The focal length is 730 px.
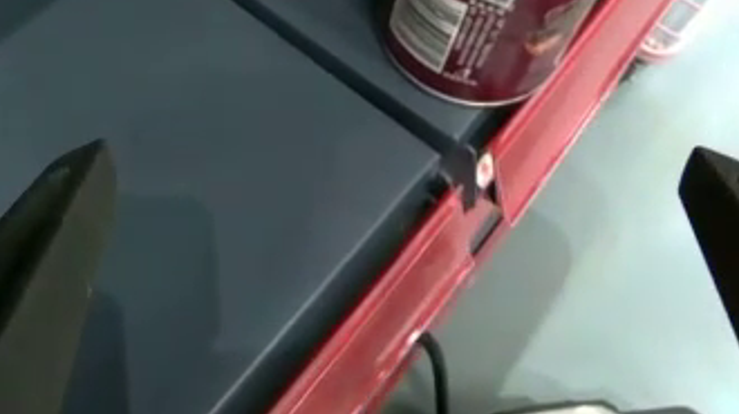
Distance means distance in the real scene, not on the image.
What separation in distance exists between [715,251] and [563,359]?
111.7 centimetres

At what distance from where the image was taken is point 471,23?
0.223 meters

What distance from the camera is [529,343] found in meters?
1.185

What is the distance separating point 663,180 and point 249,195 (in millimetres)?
1266

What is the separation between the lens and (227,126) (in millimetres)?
238

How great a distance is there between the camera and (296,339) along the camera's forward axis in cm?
21.3

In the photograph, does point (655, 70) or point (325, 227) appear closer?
point (325, 227)

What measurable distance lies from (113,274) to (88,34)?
8.7 cm

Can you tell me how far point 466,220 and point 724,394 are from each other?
1.118 m

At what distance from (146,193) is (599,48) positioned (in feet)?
0.580

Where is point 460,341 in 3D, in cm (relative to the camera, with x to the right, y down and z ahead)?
(14.1, 21.1, 116.3)

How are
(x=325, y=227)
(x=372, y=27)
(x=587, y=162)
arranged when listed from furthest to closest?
1. (x=587, y=162)
2. (x=372, y=27)
3. (x=325, y=227)

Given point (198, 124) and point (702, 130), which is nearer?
point (198, 124)

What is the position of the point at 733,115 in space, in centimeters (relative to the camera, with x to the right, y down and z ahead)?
(69.6, -17.4, 144.1)

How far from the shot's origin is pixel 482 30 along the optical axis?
0.734ft

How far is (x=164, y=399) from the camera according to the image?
20.0 cm

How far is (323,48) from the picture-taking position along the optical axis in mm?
255

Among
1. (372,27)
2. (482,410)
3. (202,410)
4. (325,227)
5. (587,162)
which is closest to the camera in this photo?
(202,410)

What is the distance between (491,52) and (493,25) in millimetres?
11

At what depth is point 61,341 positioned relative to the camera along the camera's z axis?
0.338 ft

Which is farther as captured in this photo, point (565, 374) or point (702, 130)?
point (702, 130)

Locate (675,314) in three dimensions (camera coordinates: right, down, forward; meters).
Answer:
(0.505, 0.179, 1.245)

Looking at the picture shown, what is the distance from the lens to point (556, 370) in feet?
3.855
